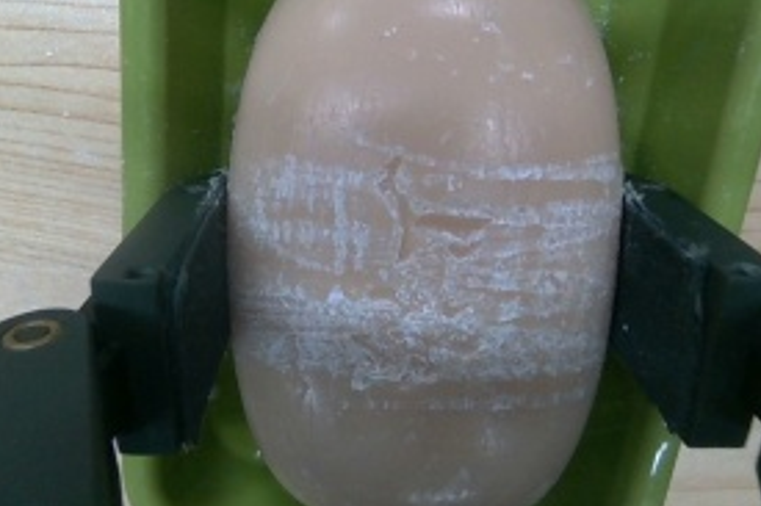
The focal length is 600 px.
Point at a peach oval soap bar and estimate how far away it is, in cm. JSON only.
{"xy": [424, 164], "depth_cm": 6.9}
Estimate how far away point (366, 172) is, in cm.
7.0
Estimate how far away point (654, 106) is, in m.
0.101
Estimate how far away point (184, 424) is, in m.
0.070
